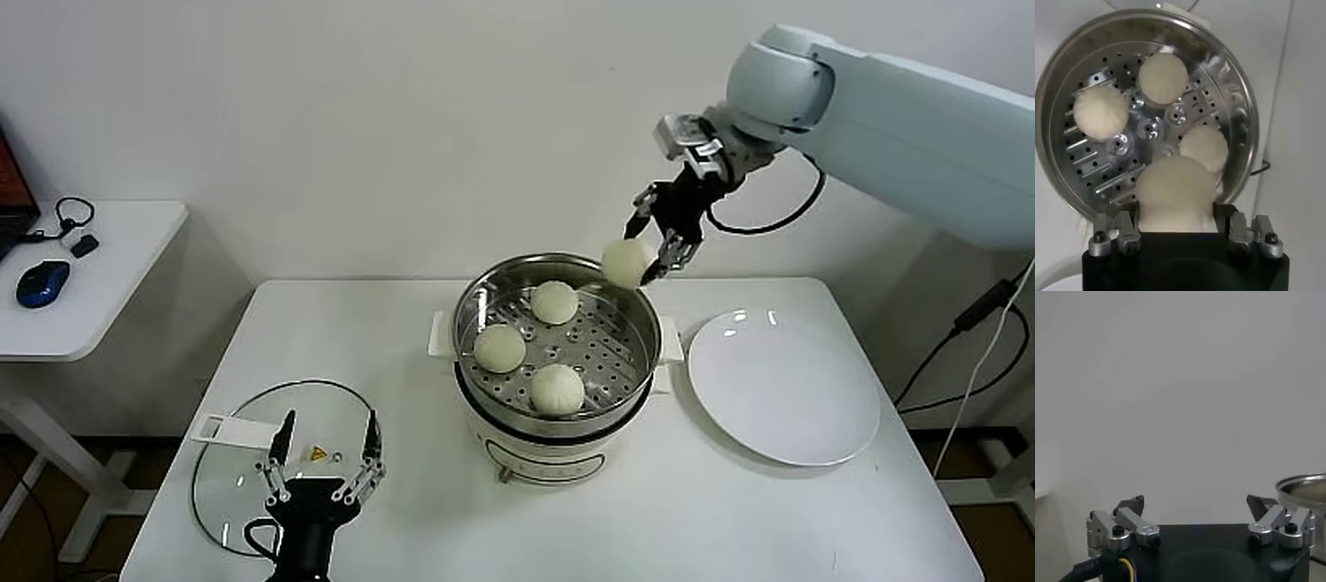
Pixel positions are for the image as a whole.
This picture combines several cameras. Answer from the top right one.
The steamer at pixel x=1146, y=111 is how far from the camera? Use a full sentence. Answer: In camera coordinates, the steamer at pixel x=1146, y=111 has a depth of 40.1 cm.
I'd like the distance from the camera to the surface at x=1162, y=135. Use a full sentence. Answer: The surface at x=1162, y=135 has a depth from the camera of 40.5 cm.
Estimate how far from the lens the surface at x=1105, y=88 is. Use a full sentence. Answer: From the lens, the surface at x=1105, y=88 is about 35.4 cm away.
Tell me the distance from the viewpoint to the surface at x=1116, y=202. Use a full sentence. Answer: In this image, the depth of the surface at x=1116, y=202 is roughly 37.1 cm.
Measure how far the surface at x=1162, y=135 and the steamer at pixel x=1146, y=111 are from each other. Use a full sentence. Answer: The steamer at pixel x=1146, y=111 lies at a distance from the surface at x=1162, y=135 of about 4.5 cm.
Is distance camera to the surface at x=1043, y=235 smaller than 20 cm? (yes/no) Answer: no
